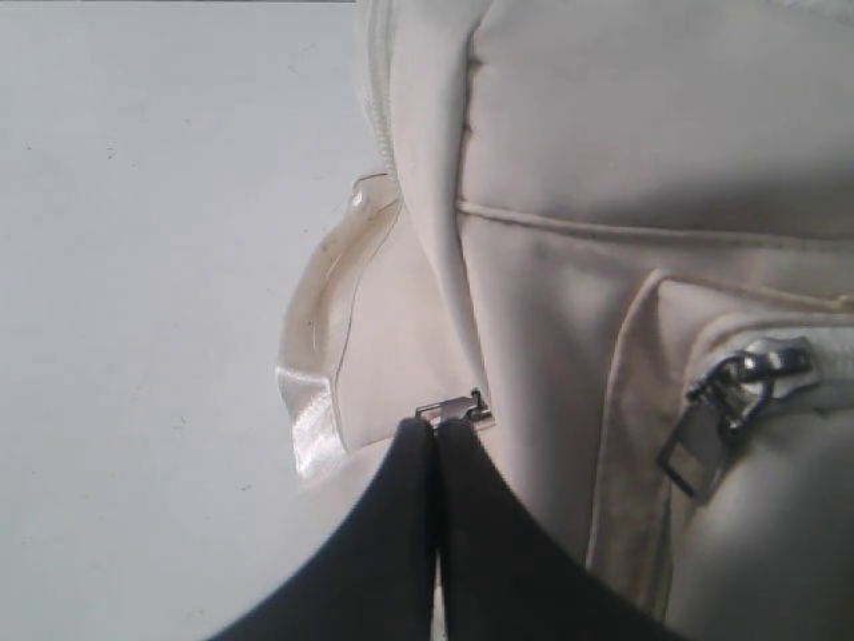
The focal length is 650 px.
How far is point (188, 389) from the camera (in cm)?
30.5
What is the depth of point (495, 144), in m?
0.124
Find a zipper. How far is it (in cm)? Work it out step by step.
Position in the image: (734, 393)
Endpoints: (667, 475), (800, 336)
Span in the image = √((800 - 667)² + (475 - 336)²) = 192 px
Physical span ≈ 3.4 cm
Depth = focal length × physical span / span in the image = 650 × 3.4 / 192 = 11.5 cm
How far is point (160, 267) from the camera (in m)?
0.371
